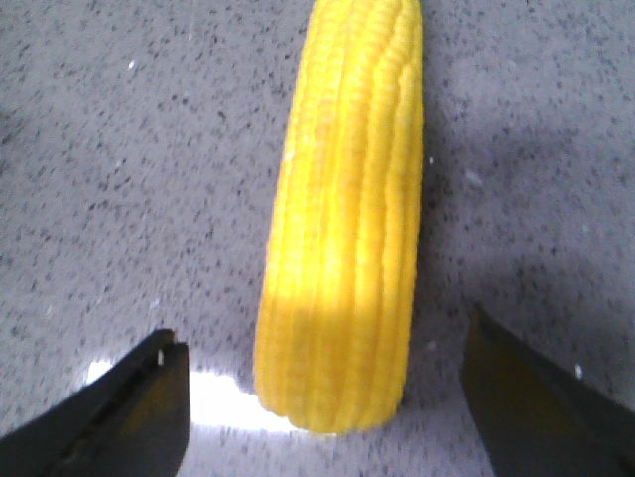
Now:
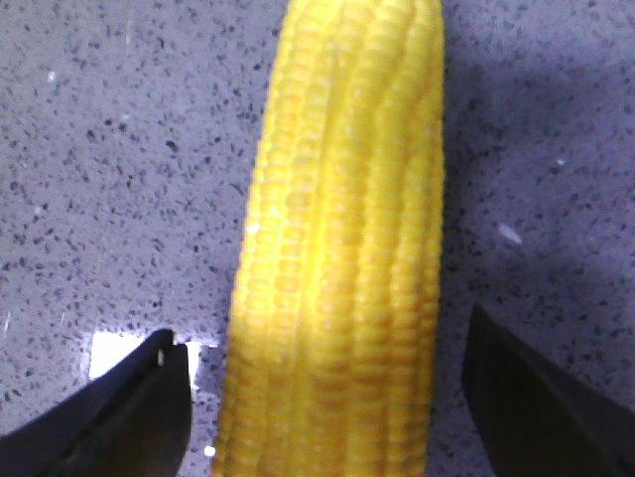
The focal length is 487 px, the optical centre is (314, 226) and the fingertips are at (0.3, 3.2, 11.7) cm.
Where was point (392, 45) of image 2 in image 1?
[386, 26]
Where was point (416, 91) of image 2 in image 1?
[403, 58]
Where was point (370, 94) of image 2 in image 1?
[372, 57]
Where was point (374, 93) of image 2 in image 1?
[374, 57]
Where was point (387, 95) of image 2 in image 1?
[383, 58]
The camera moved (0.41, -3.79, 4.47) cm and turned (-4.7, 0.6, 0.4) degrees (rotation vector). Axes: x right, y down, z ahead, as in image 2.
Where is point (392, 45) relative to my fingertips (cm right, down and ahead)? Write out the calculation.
In image 1: (386, 26)
Lens distortion: small
Corrected for the turn = (386, 26) rotated by (4.7, -0.6, -0.4) degrees = (382, -23)
Shift in y = -23 − 45 = -68 px
Pixels from centre = -23 − 226 = -249 px
Depth = (focal length × move down − pixels from centre × move ahead) ÷ shift = (487 × (-3.79) − (-249) × 4.47) ÷ (-68) = (-1845.73 − (-1113.03)) ÷ (-68) = -732.7 ÷ (-68) = 10.8 cm
Right of the camera = (x − centre x) × depth ÷ focal length = (392 − 314) × 10.8 ÷ 487 = 1.7 cm
Down from the camera = (y − centre y) × depth ÷ focal length = (45 − 226) × 10.8 ÷ 487 = -4.0 cm
Offset = (right, down, depth) − fingertips = (1.7, -4.0, 10.8) − (0.3, 3.2, 11.7) = (1.4, -7.2, -0.9) cm
Between the fingers? no
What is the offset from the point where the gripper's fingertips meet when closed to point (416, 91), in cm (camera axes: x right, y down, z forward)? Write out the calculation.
In image 1: (403, 58)
Lens distortion: small
Corrected for the turn = (403, 58) rotated by (4.7, -0.6, -0.4) degrees = (399, 12)
Shift in y = 12 − 91 = -79 px
Pixels from centre = 12 − 226 = -214 px
Depth = (focal length × move down − pixels from centre × move ahead) ÷ shift = (487 × (-3.79) − (-214) × 4.47) ÷ (-79) = (-1845.73 − (-956.58)) ÷ (-79) = -889.15 ÷ (-79) = 11.3 cm
Right of the camera = (x − centre x) × depth ÷ focal length = (416 − 314) × 11.3 ÷ 487 = 2.4 cm
Down from the camera = (y − centre y) × depth ÷ focal length = (91 − 226) × 11.3 ÷ 487 = -3.1 cm
Offset = (right, down, depth) − fingertips = (2.4, -3.1, 11.3) − (0.3, 3.2, 11.7) = (2.1, -6.3, -0.4) cm
Between the fingers? no
